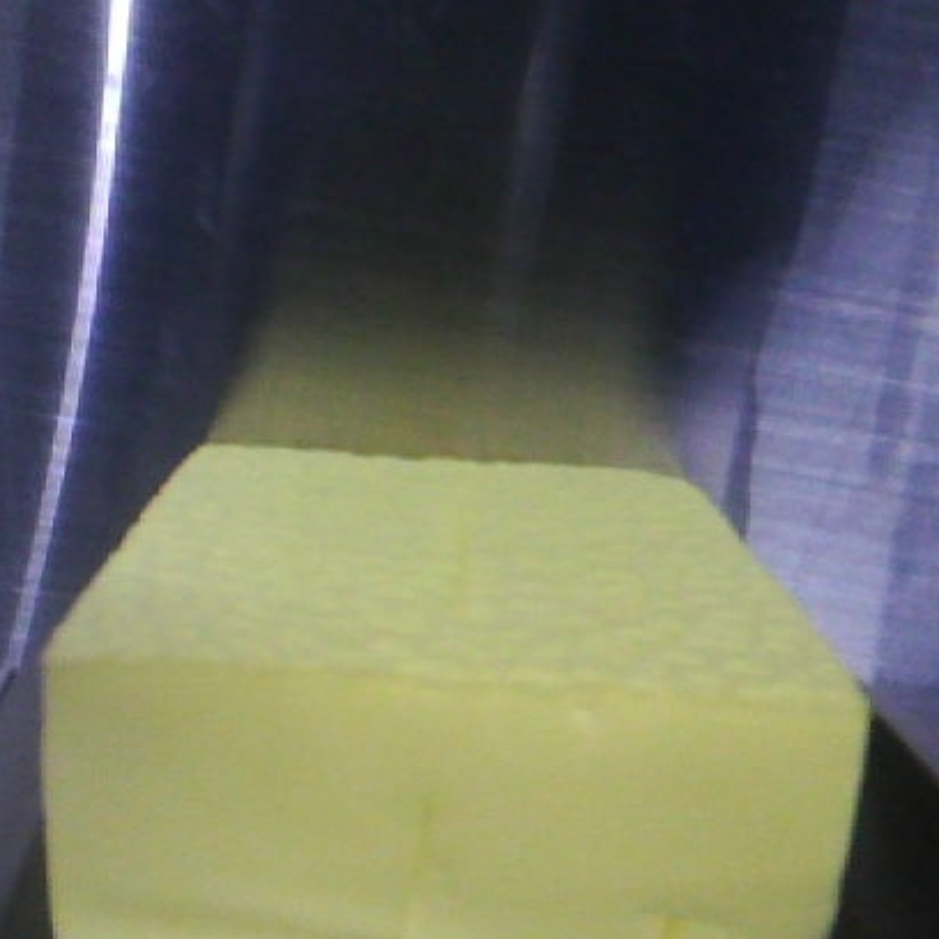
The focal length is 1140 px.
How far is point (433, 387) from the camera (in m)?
0.137
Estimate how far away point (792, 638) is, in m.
0.080
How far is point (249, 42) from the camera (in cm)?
12.8
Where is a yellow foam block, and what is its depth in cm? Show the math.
Pixel: (436, 749)
Endpoints: (47, 743), (861, 743)
Size in pixels = 861 - 47 = 814 px
Actual size ≈ 5.1 cm
Distance from the camera = focal length × actual size / size in pixels = 1140 × 5.1 / 814 = 7.1 cm
